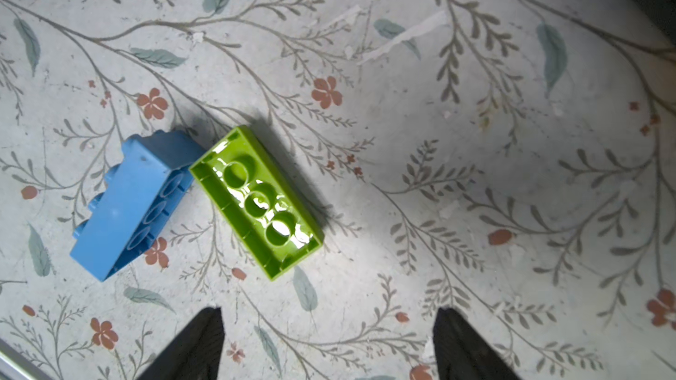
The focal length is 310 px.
Question: Measuring each object's horizontal distance from the right edge of the image, which is closer, the green Duplo brick located at (257,201) or the blue brick located at (132,208)?
Answer: the green Duplo brick

Question: Would a leftward swipe starting at the green Duplo brick located at (257,201), as seen by the camera, head toward the blue brick located at (132,208)?
Answer: yes

